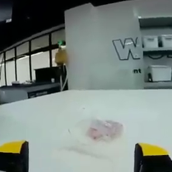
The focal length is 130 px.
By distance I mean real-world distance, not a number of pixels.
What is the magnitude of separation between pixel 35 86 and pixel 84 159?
2.393 m

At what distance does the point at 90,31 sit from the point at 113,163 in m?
3.213

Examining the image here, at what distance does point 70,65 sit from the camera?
327.2 centimetres

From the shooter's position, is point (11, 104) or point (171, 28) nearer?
point (11, 104)

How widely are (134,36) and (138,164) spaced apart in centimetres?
304.7

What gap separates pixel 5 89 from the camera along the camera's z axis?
7.576 ft

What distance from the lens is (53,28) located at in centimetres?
395.9

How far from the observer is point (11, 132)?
286 mm

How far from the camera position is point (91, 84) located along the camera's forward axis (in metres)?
3.140

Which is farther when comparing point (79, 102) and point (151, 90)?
point (151, 90)

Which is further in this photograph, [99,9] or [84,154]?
[99,9]

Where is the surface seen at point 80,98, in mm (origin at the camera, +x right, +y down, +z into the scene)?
(-37, 76, 793)

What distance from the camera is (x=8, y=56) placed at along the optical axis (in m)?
5.096

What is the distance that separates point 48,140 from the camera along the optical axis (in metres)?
0.262

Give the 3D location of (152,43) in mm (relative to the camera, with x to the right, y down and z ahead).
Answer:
(1266, -790, 2078)

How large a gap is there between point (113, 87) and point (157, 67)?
1158 mm

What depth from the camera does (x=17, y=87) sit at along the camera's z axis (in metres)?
2.282
